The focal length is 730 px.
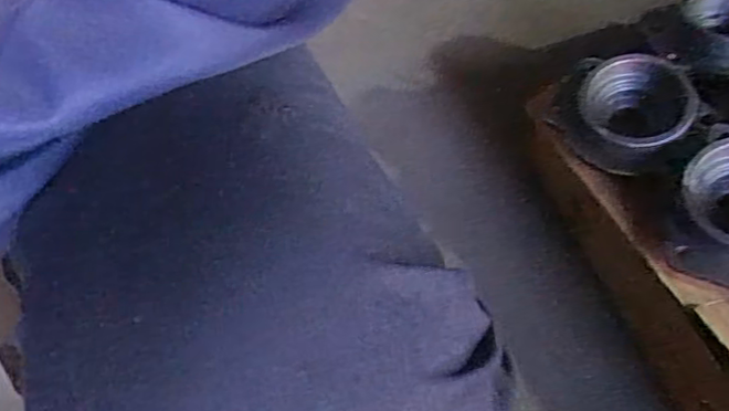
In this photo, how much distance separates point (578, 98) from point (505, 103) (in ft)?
0.939

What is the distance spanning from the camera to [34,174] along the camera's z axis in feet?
0.679

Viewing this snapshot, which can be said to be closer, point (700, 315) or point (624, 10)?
point (700, 315)

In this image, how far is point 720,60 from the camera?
25.02 inches

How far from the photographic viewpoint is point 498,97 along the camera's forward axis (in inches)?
34.76

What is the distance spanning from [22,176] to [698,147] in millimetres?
512

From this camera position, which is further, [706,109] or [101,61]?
[706,109]

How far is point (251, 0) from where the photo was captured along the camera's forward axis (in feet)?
0.700

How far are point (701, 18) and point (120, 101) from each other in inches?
25.18

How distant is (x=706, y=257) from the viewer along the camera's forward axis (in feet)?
1.656

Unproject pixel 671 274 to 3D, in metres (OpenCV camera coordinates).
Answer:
(0.217, 0.049, 0.519)

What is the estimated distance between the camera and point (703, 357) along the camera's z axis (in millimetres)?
508

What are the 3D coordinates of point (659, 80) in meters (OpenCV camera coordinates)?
(0.246, -0.104, 0.612)

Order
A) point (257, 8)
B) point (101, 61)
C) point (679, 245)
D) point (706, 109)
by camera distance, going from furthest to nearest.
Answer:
point (706, 109) > point (679, 245) > point (257, 8) > point (101, 61)

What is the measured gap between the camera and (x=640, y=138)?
0.579m

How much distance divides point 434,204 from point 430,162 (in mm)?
50

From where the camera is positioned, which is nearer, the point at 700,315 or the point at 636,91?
the point at 700,315

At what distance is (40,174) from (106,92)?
3.3 centimetres

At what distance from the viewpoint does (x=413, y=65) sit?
0.884 metres

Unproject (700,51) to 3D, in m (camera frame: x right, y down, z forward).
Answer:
(0.300, -0.138, 0.656)

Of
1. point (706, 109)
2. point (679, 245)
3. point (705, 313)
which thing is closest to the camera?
point (705, 313)

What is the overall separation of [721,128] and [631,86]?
0.081 meters

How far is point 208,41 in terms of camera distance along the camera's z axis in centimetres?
20.8
